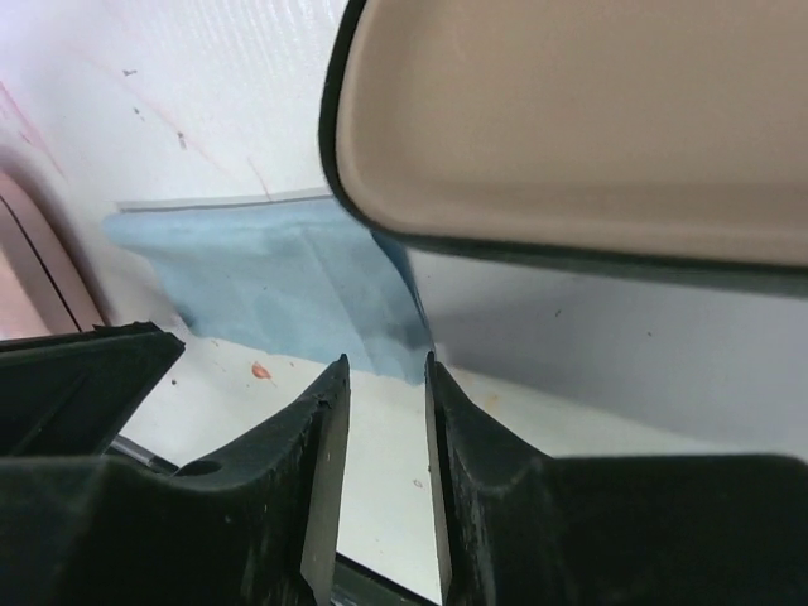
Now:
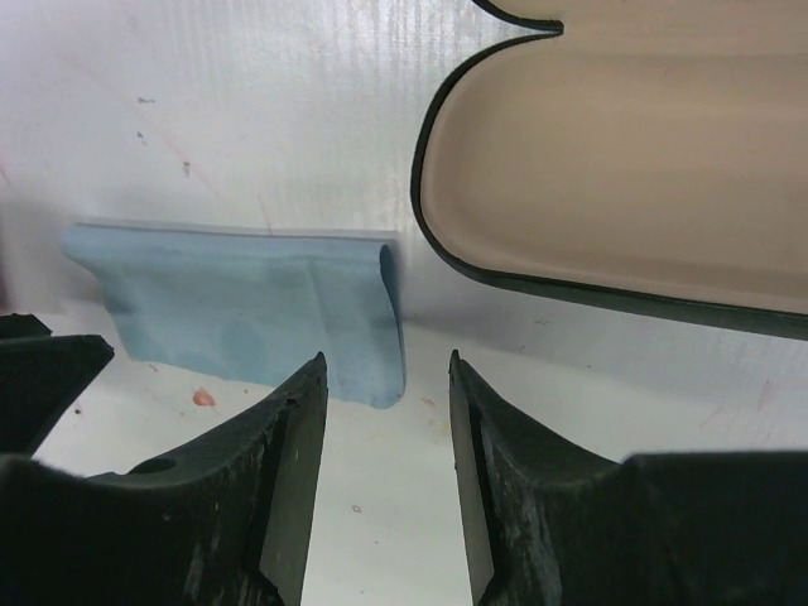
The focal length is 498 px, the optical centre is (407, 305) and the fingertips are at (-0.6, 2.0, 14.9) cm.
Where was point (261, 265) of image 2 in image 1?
[261, 237]
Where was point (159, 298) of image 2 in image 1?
[196, 276]
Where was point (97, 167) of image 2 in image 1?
[115, 151]
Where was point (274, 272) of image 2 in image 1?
[274, 242]
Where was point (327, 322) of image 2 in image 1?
[338, 290]
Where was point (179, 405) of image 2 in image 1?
[244, 378]
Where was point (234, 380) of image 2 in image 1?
[279, 354]
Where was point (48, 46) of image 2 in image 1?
[44, 33]
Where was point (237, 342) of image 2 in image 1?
[271, 316]
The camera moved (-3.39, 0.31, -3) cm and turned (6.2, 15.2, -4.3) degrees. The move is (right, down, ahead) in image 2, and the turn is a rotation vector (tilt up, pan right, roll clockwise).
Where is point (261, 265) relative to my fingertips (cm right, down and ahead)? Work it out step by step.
Match in image 1: (261, 237)
Lens distortion: small
Without the rotation = (261, 237) rotated by (-6.2, -15.2, 4.3) degrees = (108, 269)
Shift in x = 108 - 261 = -153 px
Pixels from centre = 108 - 407 = -299 px
Depth = (focal length × move right - pixels from centre × move ahead) / shift = (498 × (-3.39) - (-299) × (-3)) / (-153) = (-1688.22 - 897) / (-153) = -2585.22 / (-153) = 16.9 cm
Right of the camera = (x - centre x) × depth / focal length = (261 - 407) × 16.9 / 498 = -5.0 cm
Down from the camera = (y - centre y) × depth / focal length = (265 - 305) × 16.9 / 498 = -1.4 cm
From the fingertips = (right, down, depth) - fingertips = (-5.0, -1.4, 16.9) - (-0.6, 2.0, 14.9) = (-4.4, -3.4, 2.0) cm
Between the fingers? no
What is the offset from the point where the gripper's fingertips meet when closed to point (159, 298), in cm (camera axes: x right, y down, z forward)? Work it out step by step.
Match in image 1: (196, 276)
Lens distortion: small
Without the rotation = (196, 276) rotated by (-6.2, -15.2, 4.3) degrees = (18, 306)
Shift in x = 18 - 159 = -141 px
Pixels from centre = 18 - 407 = -389 px
Depth = (focal length × move right - pixels from centre × move ahead) / shift = (498 × (-3.39) - (-389) × (-3)) / (-141) = (-1688.22 - 1167) / (-141) = -2855.22 / (-141) = 20.2 cm
Right of the camera = (x - centre x) × depth / focal length = (159 - 407) × 20.2 / 498 = -10.1 cm
Down from the camera = (y - centre y) × depth / focal length = (298 - 305) × 20.2 / 498 = -0.3 cm
From the fingertips = (right, down, depth) - fingertips = (-10.1, -0.3, 20.2) - (-0.6, 2.0, 14.9) = (-9.5, -2.3, 5.3) cm
Between the fingers? no
